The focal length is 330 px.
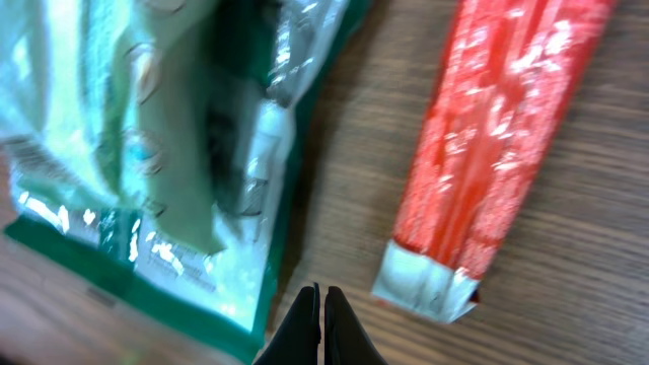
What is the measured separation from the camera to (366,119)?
98 millimetres

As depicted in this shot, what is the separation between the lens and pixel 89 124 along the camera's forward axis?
74 millimetres

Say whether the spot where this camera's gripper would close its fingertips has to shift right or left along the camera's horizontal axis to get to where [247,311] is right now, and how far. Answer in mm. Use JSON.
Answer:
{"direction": "left", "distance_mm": 29}

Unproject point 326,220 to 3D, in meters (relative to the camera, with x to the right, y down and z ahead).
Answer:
(0.002, 0.014, 0.117)

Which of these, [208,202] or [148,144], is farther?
[208,202]

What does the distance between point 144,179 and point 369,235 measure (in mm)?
70

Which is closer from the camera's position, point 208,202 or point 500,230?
point 500,230

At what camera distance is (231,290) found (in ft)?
0.425

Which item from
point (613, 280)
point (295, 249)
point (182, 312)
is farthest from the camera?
point (182, 312)

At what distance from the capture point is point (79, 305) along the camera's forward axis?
0.215m

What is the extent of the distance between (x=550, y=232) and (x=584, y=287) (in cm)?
1.9

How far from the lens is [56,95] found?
7.2cm

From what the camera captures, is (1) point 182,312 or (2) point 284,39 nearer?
(2) point 284,39

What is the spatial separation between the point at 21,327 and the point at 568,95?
0.385 meters

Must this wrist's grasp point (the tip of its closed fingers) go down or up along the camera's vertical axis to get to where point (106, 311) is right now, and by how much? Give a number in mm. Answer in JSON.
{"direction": "down", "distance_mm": 46}

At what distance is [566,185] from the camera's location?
8.5cm

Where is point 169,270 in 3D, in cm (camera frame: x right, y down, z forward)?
(-6.4, 3.8, 13.9)

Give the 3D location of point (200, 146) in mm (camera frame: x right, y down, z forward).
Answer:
(-35, -10, 96)

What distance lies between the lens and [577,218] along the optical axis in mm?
86

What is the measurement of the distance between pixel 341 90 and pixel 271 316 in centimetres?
10.4

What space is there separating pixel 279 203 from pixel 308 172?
1.7cm

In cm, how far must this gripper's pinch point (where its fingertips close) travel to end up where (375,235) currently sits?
3.0

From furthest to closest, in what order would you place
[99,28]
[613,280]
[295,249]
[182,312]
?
[182,312]
[295,249]
[613,280]
[99,28]

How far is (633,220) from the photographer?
3.23 inches

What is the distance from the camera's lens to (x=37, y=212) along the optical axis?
0.154 m

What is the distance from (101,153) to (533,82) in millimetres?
99

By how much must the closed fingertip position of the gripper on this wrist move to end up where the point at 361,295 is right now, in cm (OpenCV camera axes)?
(1.5, 0.8, 2.8)
